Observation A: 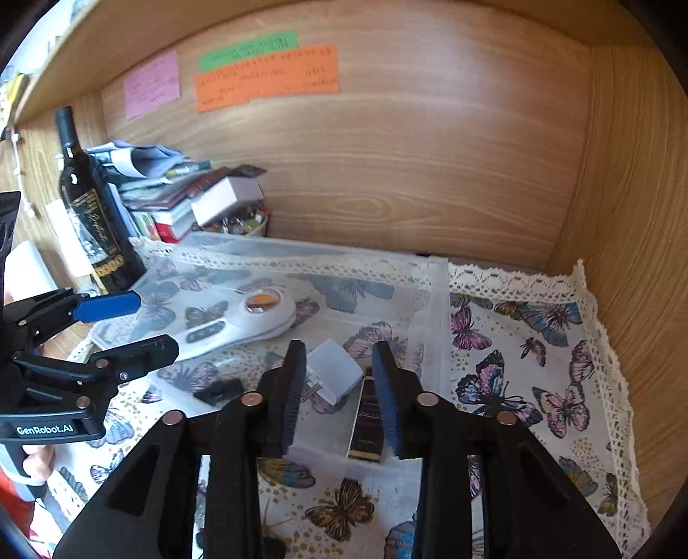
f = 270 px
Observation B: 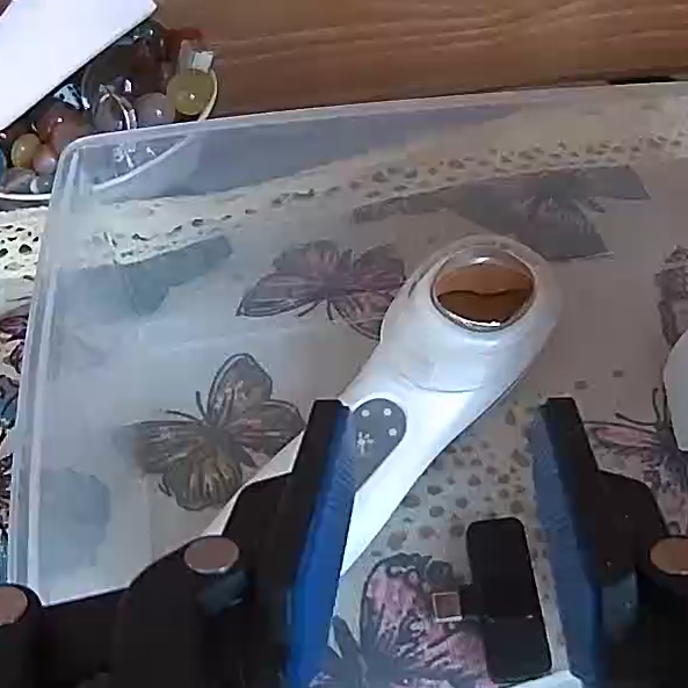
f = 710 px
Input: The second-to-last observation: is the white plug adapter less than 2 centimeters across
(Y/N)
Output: N.
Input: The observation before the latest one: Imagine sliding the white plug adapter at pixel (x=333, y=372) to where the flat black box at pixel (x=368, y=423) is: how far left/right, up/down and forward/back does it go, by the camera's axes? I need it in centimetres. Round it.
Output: Right by 2 centimeters, down by 4 centimeters and back by 1 centimeter.
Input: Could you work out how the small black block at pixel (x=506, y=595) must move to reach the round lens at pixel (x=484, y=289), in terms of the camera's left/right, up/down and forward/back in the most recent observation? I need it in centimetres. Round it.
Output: Left by 0 centimeters, up by 7 centimeters and forward by 4 centimeters.
